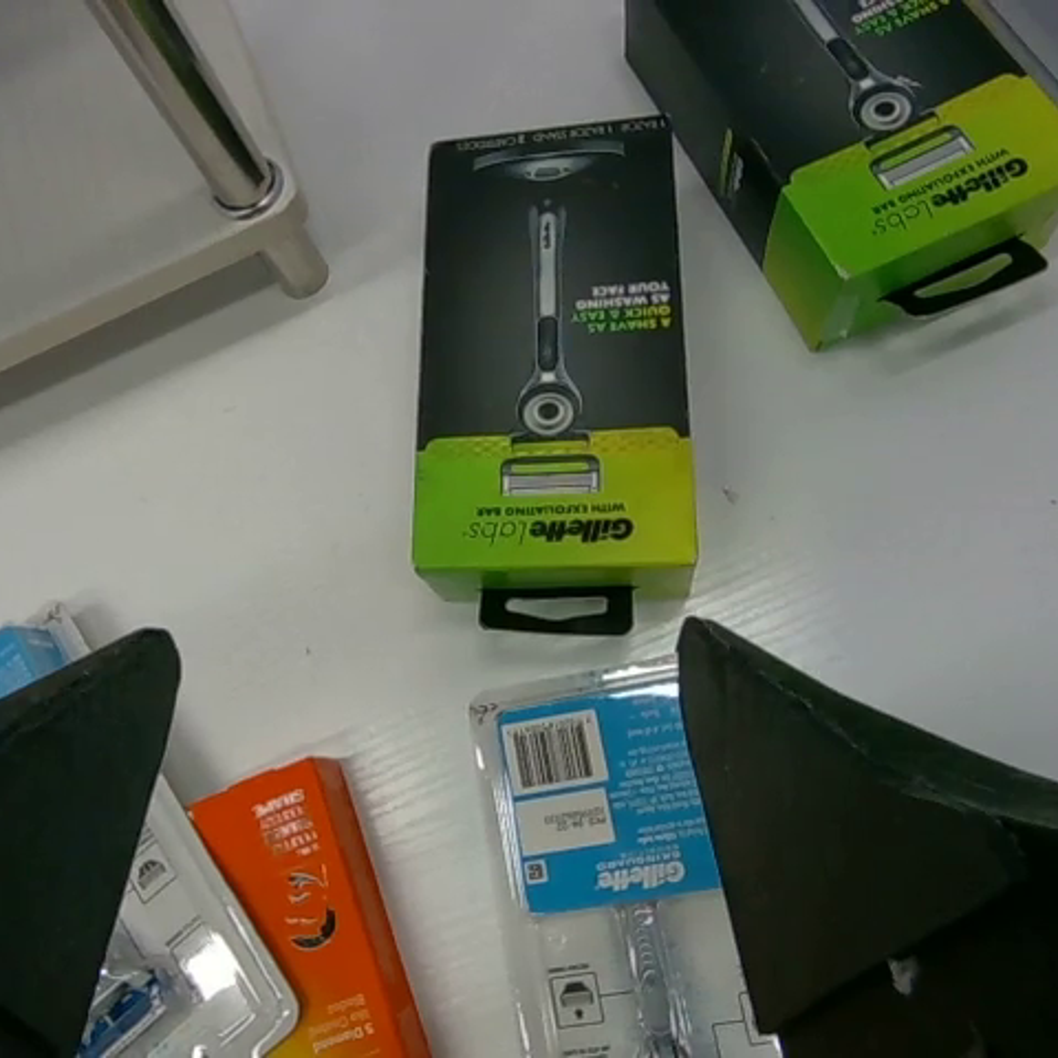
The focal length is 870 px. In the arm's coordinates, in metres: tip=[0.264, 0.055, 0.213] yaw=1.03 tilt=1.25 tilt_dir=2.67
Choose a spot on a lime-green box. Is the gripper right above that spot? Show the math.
Lime-green box: pixel (898, 175)
Spot straight below the gripper: (546, 756)
Offset right in the picture ~ 0.140 m
Offset up in the picture ~ 0.189 m
Picture right, in the arm's axes = (cos(yaw), sin(yaw)) = (cos(1.03), sin(1.03)) = (0.515, 0.857)
Picture up, in the arm's axes = (-sin(yaw), cos(yaw)) = (-0.857, 0.515)
Move = offset right * picture right + offset up * picture up = 0.140 * (0.515, 0.857) + 0.189 * (-0.857, 0.515) = (-0.090, 0.217) m
Target = tip + move = (0.264, 0.055) + (-0.090, 0.217) = (0.174, 0.272) m
Distance to move = sqrt((-0.090)**2 + 0.217**2) = 0.235 m
Lined up (within 0.02 m)? 0.235 >= 0.02, so no
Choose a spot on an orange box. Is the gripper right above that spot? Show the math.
Orange box: pixel (281, 832)
Spot straight below the gripper: (546, 756)
Offset right in the picture ~ -0.095 m
Offset up in the picture ~ -0.022 m
Picture right, in the arm's axes = (cos(yaw), sin(yaw)) = (cos(1.03), sin(1.03)) = (0.515, 0.857)
Picture up, in the arm's axes = (-sin(yaw), cos(yaw)) = (-0.857, 0.515)
Move = offset right * picture right + offset up * picture up = -0.095 * (0.515, 0.857) + (-0.022) * (-0.857, 0.515) = (-0.030, -0.093) m
Target = tip + move = (0.264, 0.055) + (-0.030, -0.093) = (0.234, -0.038) m
Distance to move = sqrt((-0.030)**2 + (-0.093)**2) = 0.098 m
Lined up (within 0.02 m)? 0.098 >= 0.02, so no
